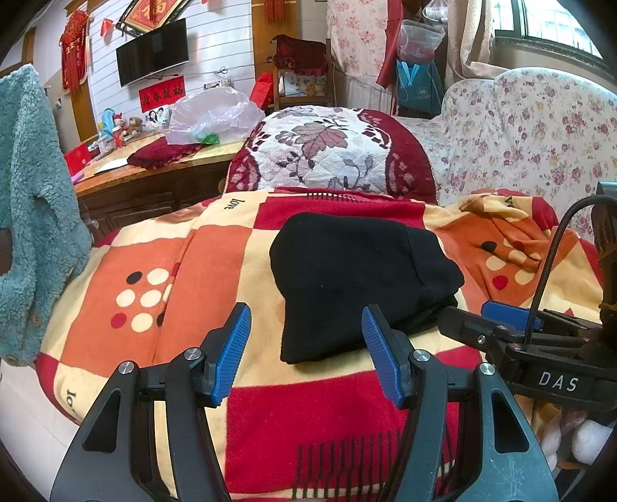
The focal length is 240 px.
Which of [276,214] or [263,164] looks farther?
[263,164]

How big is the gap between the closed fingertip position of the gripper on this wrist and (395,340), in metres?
0.06

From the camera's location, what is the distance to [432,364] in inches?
2.66

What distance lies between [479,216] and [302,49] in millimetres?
1390

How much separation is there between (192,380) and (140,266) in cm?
35.0

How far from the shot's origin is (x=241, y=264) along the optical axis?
1.027ft

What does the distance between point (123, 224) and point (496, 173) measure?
1.31 metres

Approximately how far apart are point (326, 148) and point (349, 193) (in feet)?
0.40

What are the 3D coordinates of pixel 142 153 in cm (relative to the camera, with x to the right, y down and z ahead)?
(-68.1, -41.1, 75.5)

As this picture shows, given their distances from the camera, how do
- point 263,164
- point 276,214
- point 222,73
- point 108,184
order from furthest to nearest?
1. point 222,73
2. point 108,184
3. point 263,164
4. point 276,214

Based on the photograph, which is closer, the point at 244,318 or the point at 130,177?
the point at 244,318

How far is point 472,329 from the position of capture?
10.3 centimetres

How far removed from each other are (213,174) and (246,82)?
1425mm

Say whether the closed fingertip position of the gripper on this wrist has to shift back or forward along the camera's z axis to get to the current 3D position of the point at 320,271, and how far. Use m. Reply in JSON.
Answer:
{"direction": "forward", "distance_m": 0.101}

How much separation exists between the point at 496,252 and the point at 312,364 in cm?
35.2

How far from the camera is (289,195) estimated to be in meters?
0.47

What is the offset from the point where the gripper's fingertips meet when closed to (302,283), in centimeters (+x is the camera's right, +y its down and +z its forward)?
(-0.2, -0.5, 9.1)

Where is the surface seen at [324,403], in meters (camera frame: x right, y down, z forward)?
(0.019, 0.144, 0.192)

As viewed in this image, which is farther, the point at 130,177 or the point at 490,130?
the point at 130,177

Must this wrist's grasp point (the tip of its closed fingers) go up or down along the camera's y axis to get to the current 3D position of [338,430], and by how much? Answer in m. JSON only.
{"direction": "down", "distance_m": 0.127}

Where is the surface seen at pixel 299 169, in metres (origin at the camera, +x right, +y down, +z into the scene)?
(-0.014, -0.185, 0.513)

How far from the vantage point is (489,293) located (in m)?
0.29

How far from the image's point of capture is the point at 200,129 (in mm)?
669

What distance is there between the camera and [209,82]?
150.3cm

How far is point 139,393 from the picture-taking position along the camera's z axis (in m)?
0.06

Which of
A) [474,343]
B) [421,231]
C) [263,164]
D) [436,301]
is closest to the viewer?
[474,343]

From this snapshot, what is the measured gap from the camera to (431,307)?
0.734ft
